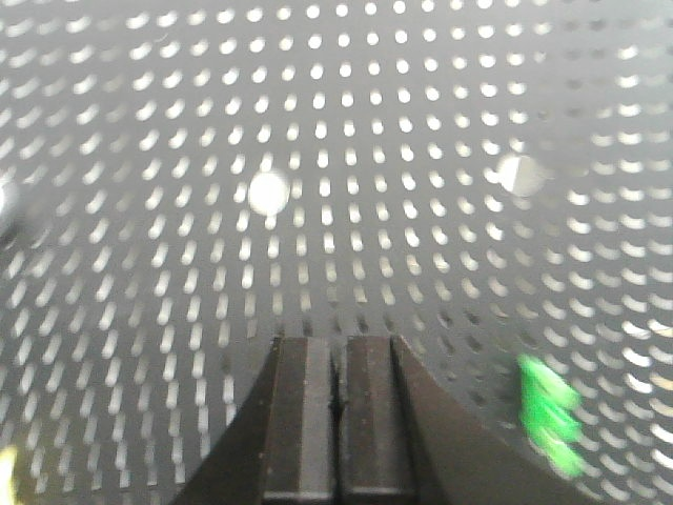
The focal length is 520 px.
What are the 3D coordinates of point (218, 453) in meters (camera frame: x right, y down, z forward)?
(-0.017, 0.031, 0.076)

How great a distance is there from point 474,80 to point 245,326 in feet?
0.592

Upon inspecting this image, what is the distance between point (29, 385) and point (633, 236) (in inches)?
13.24

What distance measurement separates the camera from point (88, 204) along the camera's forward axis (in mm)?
277

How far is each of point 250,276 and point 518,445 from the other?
174mm

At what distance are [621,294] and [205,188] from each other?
0.765 feet

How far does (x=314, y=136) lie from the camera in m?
0.277

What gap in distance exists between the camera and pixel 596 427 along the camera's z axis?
294 millimetres

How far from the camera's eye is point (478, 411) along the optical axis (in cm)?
28.8

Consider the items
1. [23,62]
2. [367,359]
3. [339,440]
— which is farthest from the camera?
[23,62]

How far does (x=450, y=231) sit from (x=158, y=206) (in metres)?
0.157

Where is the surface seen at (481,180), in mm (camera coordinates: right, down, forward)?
(78, -30, 281)

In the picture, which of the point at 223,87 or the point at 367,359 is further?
the point at 223,87

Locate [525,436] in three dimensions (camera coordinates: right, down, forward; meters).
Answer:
(0.106, 0.111, 0.293)

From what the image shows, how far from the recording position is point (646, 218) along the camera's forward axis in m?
0.287

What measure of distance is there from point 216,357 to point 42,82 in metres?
0.170

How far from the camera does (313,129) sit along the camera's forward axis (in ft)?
0.910

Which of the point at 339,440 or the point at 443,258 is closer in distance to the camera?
the point at 339,440

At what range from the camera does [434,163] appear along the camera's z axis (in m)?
0.280

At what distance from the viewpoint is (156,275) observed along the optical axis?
28.0 cm

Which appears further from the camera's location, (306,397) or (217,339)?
(217,339)

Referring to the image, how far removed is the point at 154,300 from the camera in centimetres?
28.1

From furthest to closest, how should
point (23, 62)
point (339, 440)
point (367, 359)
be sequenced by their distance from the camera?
point (23, 62) → point (367, 359) → point (339, 440)
